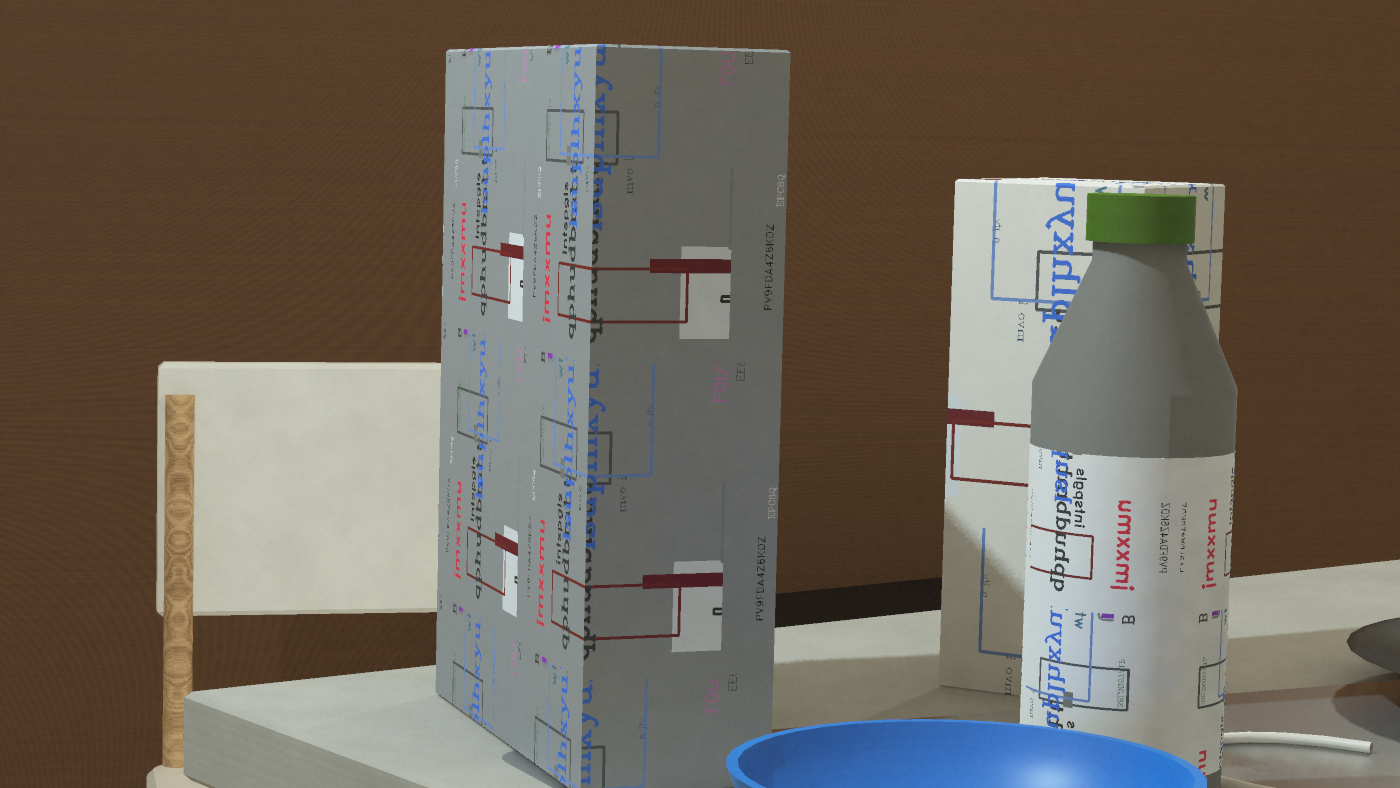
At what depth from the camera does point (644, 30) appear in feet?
11.83

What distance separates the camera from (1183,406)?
80.0cm

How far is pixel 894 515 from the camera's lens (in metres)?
3.74

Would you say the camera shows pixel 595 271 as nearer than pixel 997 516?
Yes

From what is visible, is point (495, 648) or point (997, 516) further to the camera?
point (997, 516)

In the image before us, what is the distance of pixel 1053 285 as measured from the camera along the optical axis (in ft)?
3.22

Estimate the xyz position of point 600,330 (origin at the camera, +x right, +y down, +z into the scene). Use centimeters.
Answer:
(-2.8, -1.8, 82.4)

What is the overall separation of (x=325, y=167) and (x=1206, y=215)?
2.61m

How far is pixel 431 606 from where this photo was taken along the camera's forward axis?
2902mm

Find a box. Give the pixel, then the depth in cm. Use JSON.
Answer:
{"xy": [612, 404], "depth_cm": 82.7}

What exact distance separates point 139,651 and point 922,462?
39.31 inches

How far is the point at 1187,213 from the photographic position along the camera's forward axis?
0.81m

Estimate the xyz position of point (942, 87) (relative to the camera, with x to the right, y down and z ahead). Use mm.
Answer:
(303, -383, 3701)

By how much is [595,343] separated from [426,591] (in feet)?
6.89

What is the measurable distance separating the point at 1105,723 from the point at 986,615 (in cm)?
19.5

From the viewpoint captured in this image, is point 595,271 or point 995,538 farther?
point 995,538

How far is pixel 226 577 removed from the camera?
2.85 m

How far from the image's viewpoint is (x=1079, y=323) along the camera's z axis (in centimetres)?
81.3
